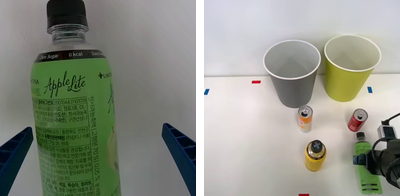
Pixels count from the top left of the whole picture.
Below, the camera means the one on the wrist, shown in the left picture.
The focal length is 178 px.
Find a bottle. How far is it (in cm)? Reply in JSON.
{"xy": [76, 132], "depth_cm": 11.4}
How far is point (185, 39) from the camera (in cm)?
17.1
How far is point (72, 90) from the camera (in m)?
0.112
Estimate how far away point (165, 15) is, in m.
0.170
